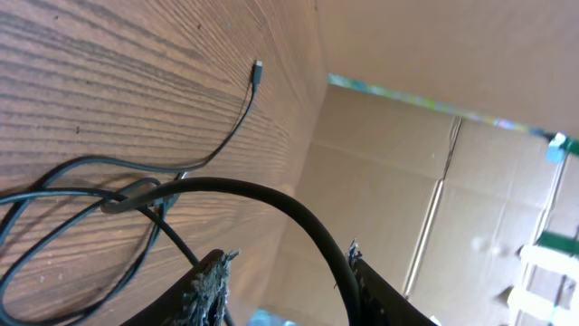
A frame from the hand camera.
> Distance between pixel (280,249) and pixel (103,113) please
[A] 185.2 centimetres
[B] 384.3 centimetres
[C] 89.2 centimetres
C
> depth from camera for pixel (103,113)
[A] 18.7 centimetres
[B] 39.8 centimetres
A
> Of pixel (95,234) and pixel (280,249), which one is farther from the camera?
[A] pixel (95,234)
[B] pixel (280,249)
B
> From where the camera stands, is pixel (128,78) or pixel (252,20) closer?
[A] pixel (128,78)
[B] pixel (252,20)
A
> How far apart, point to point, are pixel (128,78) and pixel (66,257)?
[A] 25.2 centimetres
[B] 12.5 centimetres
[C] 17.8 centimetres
B
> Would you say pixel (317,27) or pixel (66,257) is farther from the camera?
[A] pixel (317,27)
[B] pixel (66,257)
A
